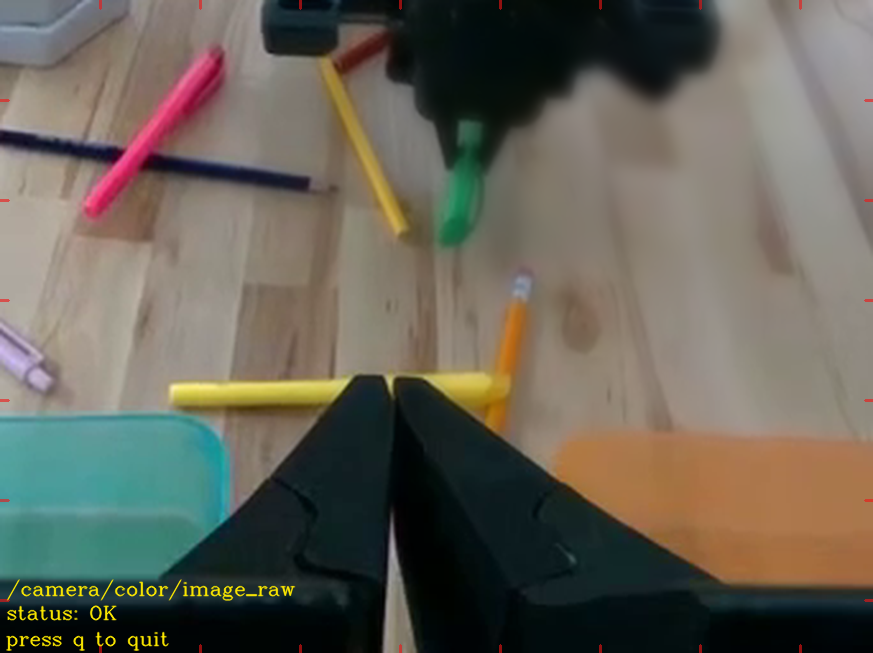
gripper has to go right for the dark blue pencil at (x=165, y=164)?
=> no
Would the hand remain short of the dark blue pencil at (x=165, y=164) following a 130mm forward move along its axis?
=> yes
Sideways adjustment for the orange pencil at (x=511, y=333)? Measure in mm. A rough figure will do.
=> Roughly 70mm to the right for the orange pencil at (x=511, y=333).
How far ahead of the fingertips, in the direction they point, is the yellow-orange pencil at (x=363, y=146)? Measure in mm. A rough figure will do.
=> Around 324mm forward.
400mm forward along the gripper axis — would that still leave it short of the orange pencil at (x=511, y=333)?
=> no
